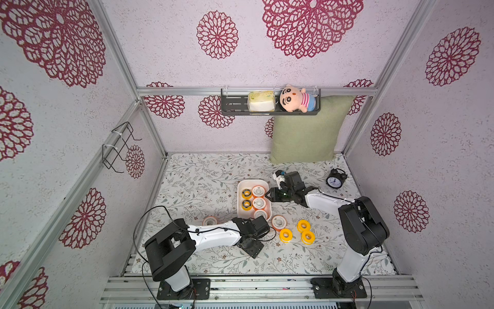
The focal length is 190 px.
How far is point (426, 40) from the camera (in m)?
0.73
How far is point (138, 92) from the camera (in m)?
0.94
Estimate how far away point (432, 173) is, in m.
0.70
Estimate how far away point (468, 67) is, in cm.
58.5
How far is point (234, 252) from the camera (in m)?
0.85
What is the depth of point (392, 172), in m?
0.90
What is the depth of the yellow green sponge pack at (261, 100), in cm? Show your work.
Endpoints: (261, 90), (261, 111)
Actual size ≈ 10.2 cm
Size in the image = 111 - 90 = 21 px
Distance = focal length × actual size / size in the image = 190 × 10.2 / 21 = 92.3 cm
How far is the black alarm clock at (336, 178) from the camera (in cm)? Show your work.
Endpoints: (330, 186), (342, 169)
Actual size ≈ 11.0 cm
Size in the image = √((342 - 330)² + (186 - 169)²) = 21 px
Distance = focal length × actual size / size in the image = 190 × 11.0 / 21 = 99.5 cm
